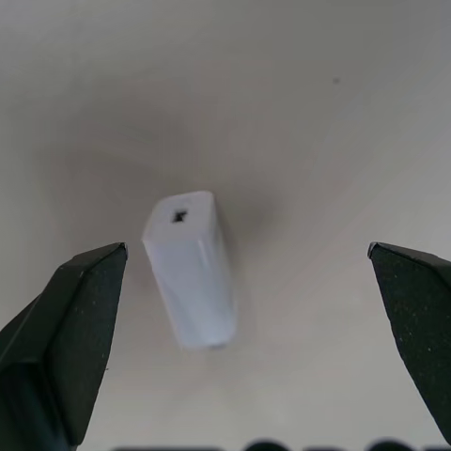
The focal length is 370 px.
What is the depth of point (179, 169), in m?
0.131
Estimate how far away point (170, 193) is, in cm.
13.4
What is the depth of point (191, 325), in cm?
12.0
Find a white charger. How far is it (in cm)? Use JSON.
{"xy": [190, 281], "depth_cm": 11.1}
